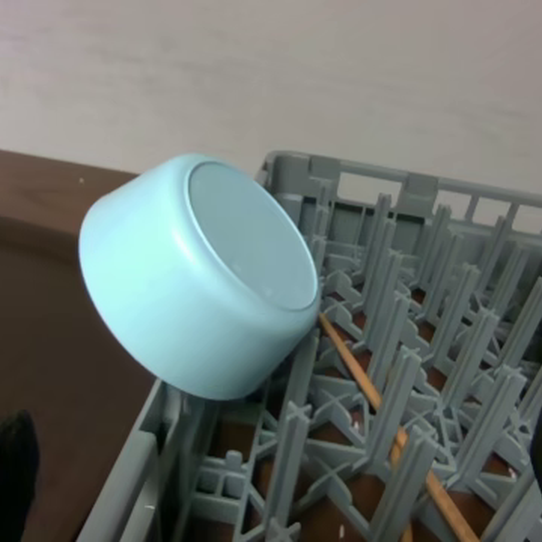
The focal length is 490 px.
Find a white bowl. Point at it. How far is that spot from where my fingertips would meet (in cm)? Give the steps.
Where the fingertips would meet: at (283, 448), depth ≈ 9.5 cm
White bowl: at (193, 253), depth ≈ 18.2 cm
Ahead = object depth − fingertip depth = 18.2 − 9.5 = 8.7 cm
Right of the fingertips ≈ -3.4 cm
Down from the fingertips ≈ -4.0 cm
Straight-line distance = √(ahead² + right² + down²) = √(8.7² + (-3.4)² + (-4.0)²) = 10.2 cm
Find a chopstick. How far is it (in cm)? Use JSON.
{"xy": [455, 518], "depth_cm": 23.2}
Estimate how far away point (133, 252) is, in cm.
18.6
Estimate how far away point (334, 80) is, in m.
0.54
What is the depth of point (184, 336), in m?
0.19
